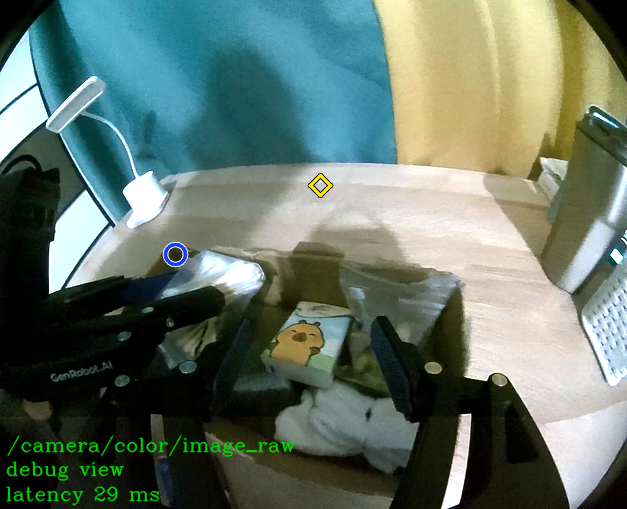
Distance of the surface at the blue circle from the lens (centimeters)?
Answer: 21.6 centimeters
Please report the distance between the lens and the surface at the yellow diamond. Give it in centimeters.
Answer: 35.4 centimeters
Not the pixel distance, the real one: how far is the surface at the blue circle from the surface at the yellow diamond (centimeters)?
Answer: 23.0 centimeters
